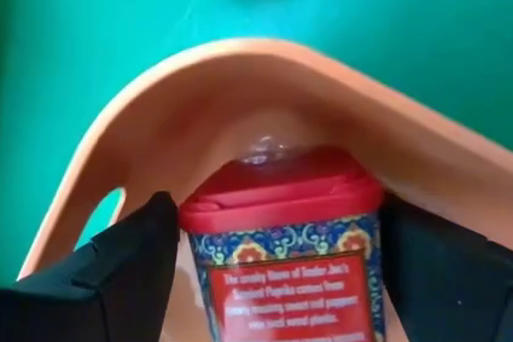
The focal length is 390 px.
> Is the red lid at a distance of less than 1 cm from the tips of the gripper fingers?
nope
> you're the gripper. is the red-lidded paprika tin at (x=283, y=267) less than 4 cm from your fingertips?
yep
